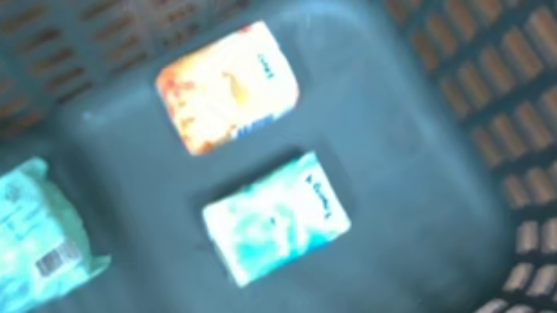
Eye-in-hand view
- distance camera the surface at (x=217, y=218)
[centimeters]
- about 34 centimeters
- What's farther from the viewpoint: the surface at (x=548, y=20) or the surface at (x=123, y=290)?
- the surface at (x=123, y=290)
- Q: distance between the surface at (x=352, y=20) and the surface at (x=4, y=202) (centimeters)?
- about 25 centimeters
